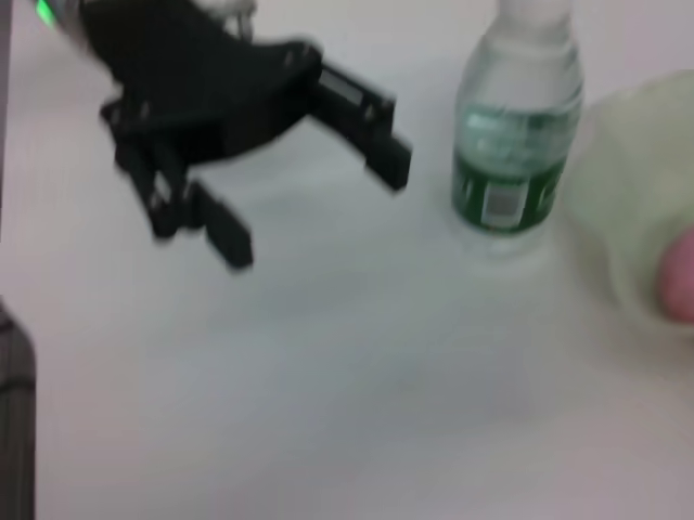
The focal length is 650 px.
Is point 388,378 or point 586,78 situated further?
point 586,78

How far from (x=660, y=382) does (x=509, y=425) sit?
8.3 centimetres

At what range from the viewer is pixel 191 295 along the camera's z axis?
1.309ft

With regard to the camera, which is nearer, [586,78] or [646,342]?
[646,342]

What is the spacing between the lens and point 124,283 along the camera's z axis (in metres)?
0.41

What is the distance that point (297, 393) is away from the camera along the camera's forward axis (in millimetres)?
358

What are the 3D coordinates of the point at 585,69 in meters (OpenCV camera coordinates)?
(0.167, -0.139, 0.481)

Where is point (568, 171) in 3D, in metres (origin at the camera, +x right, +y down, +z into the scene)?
(0.129, -0.054, 0.398)

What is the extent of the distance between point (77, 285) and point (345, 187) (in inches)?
7.05

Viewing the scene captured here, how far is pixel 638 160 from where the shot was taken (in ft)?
1.29

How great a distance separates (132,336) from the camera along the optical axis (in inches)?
15.19

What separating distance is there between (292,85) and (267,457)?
0.19m

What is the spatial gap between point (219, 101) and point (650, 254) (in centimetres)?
26.7

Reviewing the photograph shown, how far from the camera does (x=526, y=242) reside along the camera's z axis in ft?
1.26

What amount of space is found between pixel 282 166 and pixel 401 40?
0.15m

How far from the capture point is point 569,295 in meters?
0.38

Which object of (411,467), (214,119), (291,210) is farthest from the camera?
(291,210)

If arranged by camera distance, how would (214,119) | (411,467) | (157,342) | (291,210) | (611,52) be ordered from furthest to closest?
(611,52)
(291,210)
(157,342)
(411,467)
(214,119)

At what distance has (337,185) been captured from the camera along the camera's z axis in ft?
1.44

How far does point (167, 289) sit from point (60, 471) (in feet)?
0.38

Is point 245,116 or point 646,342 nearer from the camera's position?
point 245,116

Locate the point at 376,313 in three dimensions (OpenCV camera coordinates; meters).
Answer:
(0.013, 0.030, 0.382)

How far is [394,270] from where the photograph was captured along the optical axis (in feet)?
1.30
